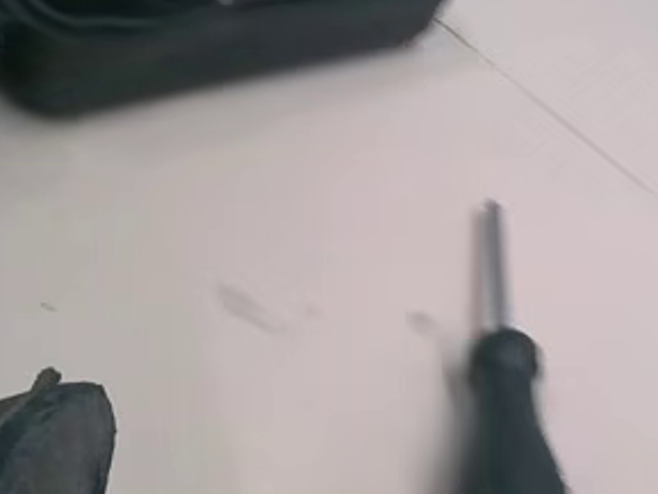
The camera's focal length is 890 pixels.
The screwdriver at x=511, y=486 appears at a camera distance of 7 in.
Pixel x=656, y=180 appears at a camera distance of 14 in.
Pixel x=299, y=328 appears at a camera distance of 9 in.
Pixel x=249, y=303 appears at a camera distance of 9 in.
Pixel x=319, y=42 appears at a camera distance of 13 in.
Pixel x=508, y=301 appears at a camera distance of 10 in.
